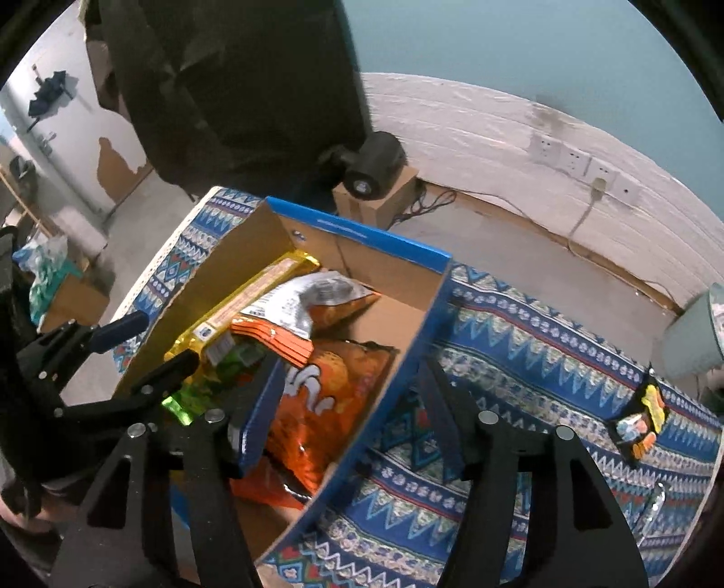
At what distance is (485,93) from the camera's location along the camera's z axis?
19.63 inches

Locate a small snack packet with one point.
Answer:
[643,425]

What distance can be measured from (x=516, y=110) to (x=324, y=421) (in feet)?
2.460

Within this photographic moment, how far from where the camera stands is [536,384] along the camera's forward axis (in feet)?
0.767

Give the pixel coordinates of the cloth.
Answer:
(521, 362)

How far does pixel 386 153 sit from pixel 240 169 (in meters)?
0.434

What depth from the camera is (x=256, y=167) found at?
22.92 inches

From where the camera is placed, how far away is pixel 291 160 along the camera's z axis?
0.649m

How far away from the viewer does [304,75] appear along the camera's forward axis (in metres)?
0.512

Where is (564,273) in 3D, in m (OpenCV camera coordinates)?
(0.641, -0.059, 0.655)

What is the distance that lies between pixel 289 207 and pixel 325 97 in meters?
0.524

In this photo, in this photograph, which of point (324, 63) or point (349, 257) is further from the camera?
point (324, 63)

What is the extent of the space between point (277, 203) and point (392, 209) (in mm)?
583

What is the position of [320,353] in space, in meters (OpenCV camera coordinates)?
(-0.026, 0.051, 0.233)

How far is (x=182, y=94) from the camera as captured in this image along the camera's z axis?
13.84 inches

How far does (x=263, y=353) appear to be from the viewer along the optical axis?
288mm

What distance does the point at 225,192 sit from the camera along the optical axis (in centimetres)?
49.4

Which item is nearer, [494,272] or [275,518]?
[275,518]

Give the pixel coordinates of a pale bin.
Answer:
(693, 344)

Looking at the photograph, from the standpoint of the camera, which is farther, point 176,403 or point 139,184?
point 139,184
